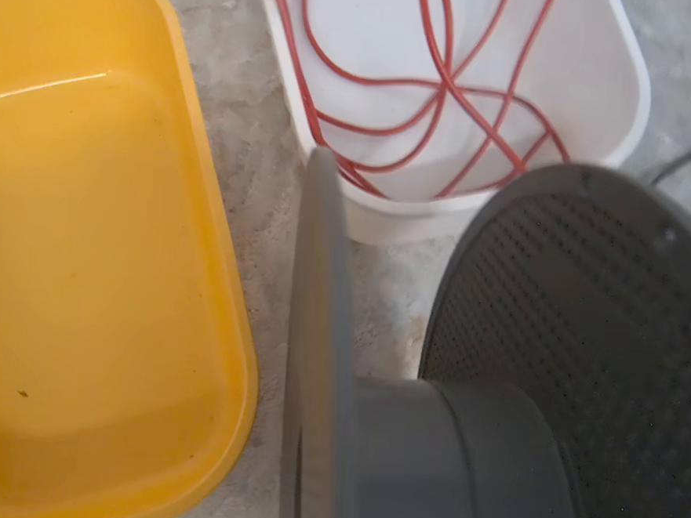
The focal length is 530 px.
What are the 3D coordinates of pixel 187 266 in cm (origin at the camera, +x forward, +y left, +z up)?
(26.8, 8.4, -0.5)

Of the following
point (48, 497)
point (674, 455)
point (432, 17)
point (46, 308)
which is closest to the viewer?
point (674, 455)

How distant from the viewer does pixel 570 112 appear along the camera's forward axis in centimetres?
30.6

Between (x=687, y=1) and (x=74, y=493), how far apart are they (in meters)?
0.447

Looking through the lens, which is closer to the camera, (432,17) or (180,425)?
(180,425)

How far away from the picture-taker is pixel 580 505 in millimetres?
119

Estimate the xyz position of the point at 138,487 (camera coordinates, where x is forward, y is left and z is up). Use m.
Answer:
(0.226, 0.097, -0.100)

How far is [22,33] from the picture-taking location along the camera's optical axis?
26.3cm

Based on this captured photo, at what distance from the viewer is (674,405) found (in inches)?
3.94

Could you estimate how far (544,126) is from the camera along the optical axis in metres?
0.320

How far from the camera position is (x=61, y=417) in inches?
9.23

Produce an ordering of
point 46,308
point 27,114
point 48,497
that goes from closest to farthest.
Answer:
point 48,497 → point 46,308 → point 27,114

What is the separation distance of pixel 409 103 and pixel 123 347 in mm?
205

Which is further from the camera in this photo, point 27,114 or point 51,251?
point 27,114

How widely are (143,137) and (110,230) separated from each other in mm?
54

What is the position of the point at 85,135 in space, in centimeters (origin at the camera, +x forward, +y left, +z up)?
(28.3, 14.5, 6.3)

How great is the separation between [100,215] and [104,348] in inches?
2.68

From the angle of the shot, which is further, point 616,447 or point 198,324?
point 198,324

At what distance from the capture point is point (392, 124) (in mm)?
316

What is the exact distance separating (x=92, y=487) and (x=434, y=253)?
207mm

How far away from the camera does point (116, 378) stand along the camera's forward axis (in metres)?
0.245

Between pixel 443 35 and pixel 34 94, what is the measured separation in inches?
9.40

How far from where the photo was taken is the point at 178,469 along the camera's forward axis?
0.760ft
